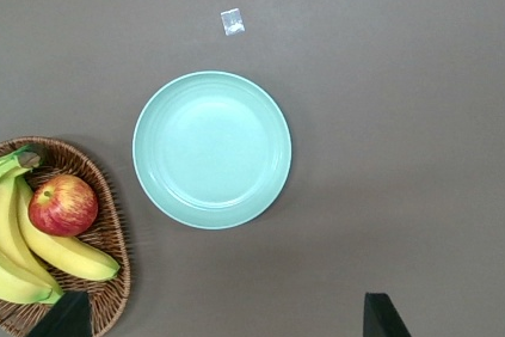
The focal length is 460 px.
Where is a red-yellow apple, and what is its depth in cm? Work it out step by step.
Position in the image: (65, 204)
Edges: (30, 205), (97, 205)
Size in pixels = 97 - 30 = 67 px
Physical size ~ 7.7 cm
Distance from the camera = focal length * physical size / size in pixels = 460 * 7.7 / 67 = 52.9 cm
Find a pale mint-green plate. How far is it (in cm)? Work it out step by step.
Position in the image: (210, 140)
Edges: (133, 150), (290, 150)
Size in pixels = 290 - 133 = 157 px
Physical size ~ 19.7 cm
Distance from the camera = focal length * physical size / size in pixels = 460 * 19.7 / 157 = 57.7 cm
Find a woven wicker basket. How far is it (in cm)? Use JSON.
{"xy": [65, 158], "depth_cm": 58.7}
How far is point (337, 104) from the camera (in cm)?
58.5
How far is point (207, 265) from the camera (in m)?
0.611
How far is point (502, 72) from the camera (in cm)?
57.0
